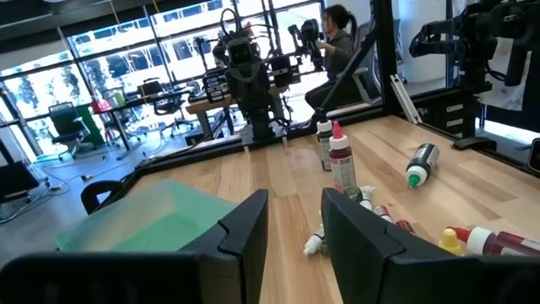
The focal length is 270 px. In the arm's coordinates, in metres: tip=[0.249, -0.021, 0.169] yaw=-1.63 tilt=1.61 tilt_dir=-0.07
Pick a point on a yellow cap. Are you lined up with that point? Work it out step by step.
Yellow cap: pixel (450, 243)
Going straight down, the gripper lands: below the image
Offset right in the image ≈ 0.083 m
Offset up in the image ≈ 0.038 m
Image right, in the arm's axes = (cos(yaw), sin(yaw)) = (cos(-1.63), sin(-1.63)) = (-0.059, -0.998)
Image up, in the arm's axes = (-sin(yaw), cos(yaw)) = (0.998, -0.059)
Move = offset right × image right + offset up × image up = 0.083 × (-0.059, -0.998) + 0.038 × (0.998, -0.059) = (0.033, -0.085) m
Goal = tip + move = (0.249, -0.021) + (0.033, -0.085) = (0.282, -0.106) m
Length of the move = √(0.033² + (-0.085)²) = 0.091 m
Lined up (within 0.02 m)? 0.091 ≥ 0.02, so no
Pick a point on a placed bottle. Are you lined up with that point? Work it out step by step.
Placed bottle: pixel (342, 164)
Going straight down, the gripper lands: below the image
Offset right in the image ≈ 0.074 m
Offset up in the image ≈ 0.292 m
Image right, in the arm's axes = (cos(yaw), sin(yaw)) = (cos(-1.63), sin(-1.63)) = (-0.059, -0.998)
Image up, in the arm's axes = (-sin(yaw), cos(yaw)) = (0.998, -0.059)
Move = offset right × image right + offset up × image up = 0.074 × (-0.059, -0.998) + 0.292 × (0.998, -0.059) = (0.287, -0.091) m
Goal = tip + move = (0.249, -0.021) + (0.287, -0.091) = (0.536, -0.112) m
Length of the move = √(0.287² + (-0.091)²) = 0.301 m
Lined up (within 0.02 m)? 0.301 ≥ 0.02, so no
